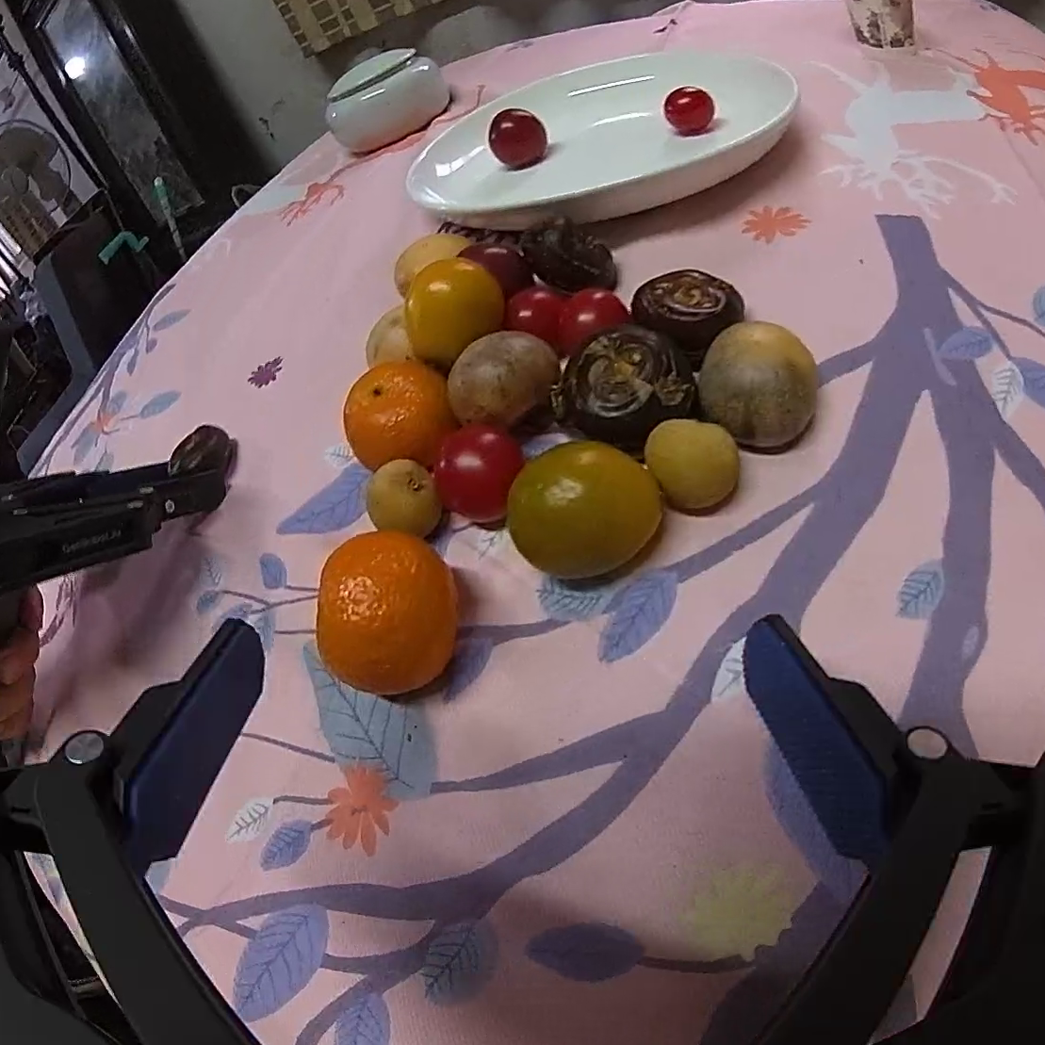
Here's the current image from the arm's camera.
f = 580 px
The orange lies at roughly 142 mm from the camera.
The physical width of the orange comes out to 39 mm.
